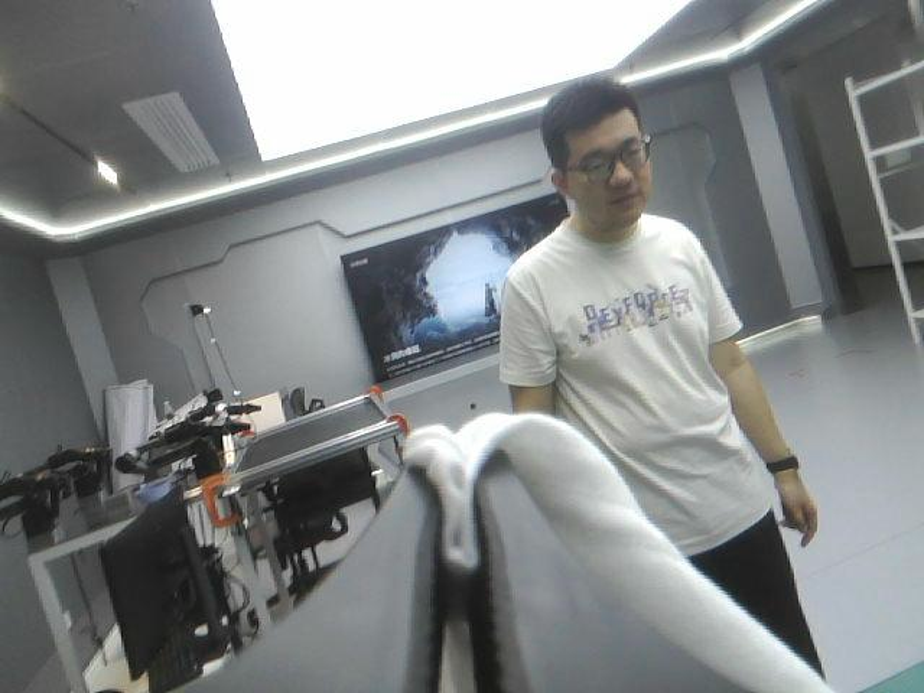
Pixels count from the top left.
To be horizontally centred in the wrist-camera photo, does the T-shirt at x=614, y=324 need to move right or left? Left
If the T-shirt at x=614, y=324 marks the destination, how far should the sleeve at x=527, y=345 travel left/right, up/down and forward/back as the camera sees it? Right by 130 millimeters, up by 35 millimeters, back by 33 millimeters
